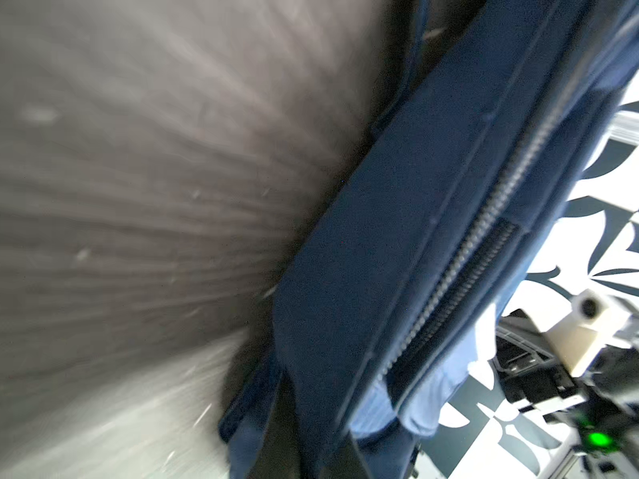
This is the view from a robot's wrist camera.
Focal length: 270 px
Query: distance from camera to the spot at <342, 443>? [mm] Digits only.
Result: 63
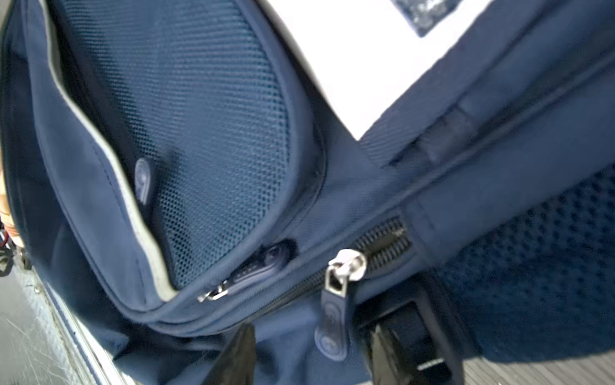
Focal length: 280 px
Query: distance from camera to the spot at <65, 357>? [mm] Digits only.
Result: 384
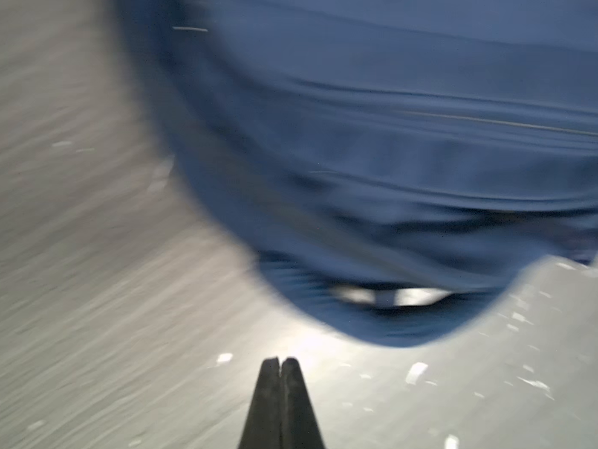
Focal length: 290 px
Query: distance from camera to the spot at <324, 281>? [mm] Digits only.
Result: 192
